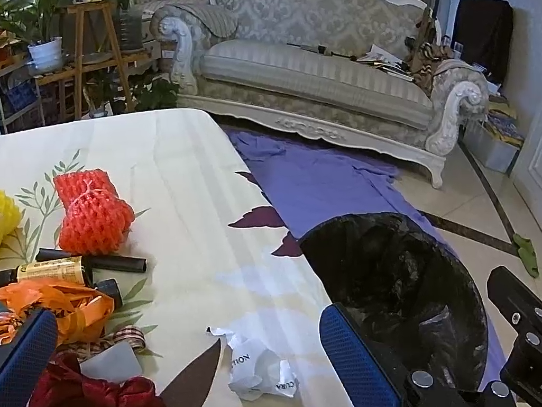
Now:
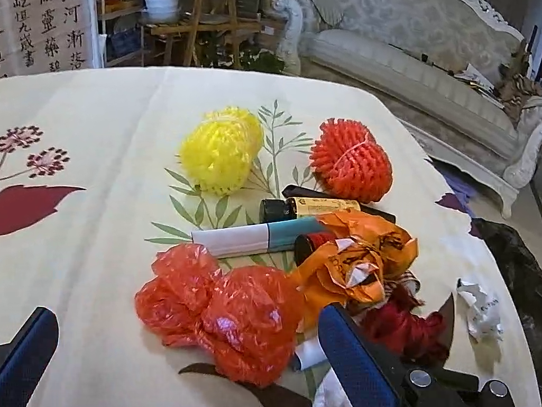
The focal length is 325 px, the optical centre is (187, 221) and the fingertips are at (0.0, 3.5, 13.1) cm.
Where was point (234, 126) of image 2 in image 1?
out of view
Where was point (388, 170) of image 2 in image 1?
[113, 217]
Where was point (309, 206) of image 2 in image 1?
[28, 272]
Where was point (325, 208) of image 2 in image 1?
[42, 273]
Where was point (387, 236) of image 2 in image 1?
[37, 305]
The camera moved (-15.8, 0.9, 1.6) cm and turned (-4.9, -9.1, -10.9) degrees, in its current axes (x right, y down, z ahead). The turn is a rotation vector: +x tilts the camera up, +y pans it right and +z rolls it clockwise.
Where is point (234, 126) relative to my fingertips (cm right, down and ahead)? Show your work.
Same point in image 1: out of view, so can't triangulate
Depth ≈ 22.5 cm
Right of the camera ≈ 3.4 cm
Down from the camera ≈ -6.8 cm
Offset = (right, down, depth) - fingertips = (3.4, -6.8, 22.5) - (0.0, 3.5, 13.1) = (3.4, -10.3, 9.4) cm
Between the fingers? no
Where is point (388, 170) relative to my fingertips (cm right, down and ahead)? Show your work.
Same point in image 1: (113, 217)
Lens distortion: too large to triangulate
Depth ≈ 20.4 cm
Right of the camera ≈ 14.8 cm
Down from the camera ≈ -3.8 cm
Offset = (right, down, depth) - fingertips = (14.8, -3.8, 20.4) - (0.0, 3.5, 13.1) = (14.8, -7.3, 7.3) cm
Between the fingers? no
